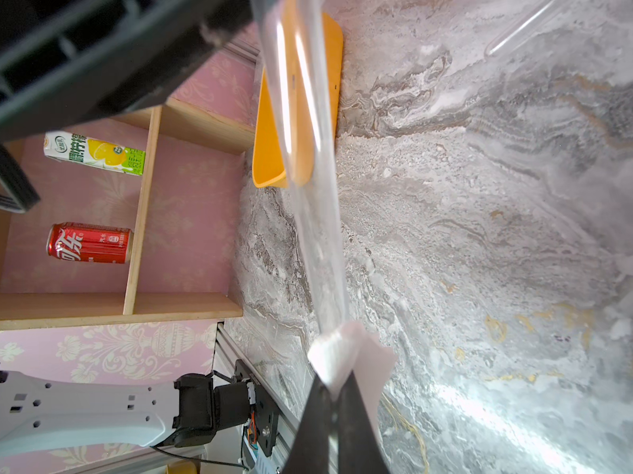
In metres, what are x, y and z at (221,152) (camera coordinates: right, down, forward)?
(-0.263, -0.223, 0.760)

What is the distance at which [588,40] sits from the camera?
0.151 metres

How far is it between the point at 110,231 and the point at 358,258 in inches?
19.36

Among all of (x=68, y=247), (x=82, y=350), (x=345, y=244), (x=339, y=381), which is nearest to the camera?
(x=339, y=381)

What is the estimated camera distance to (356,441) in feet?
0.211

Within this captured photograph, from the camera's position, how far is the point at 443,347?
210mm

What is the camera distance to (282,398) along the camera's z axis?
420 millimetres

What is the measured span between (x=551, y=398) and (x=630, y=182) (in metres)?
0.121

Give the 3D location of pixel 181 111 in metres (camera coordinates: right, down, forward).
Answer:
(-0.268, -0.234, 0.544)

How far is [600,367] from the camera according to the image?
135 millimetres

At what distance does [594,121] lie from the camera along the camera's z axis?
0.479ft

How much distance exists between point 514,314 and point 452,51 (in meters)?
0.211

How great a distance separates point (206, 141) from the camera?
69.3 centimetres

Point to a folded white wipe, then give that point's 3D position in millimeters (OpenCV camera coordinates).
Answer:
(344, 353), at (9, 34, 83)

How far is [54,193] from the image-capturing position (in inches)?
23.08

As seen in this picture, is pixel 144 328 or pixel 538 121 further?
pixel 144 328

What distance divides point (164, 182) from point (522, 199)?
745 millimetres

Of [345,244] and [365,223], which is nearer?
[365,223]
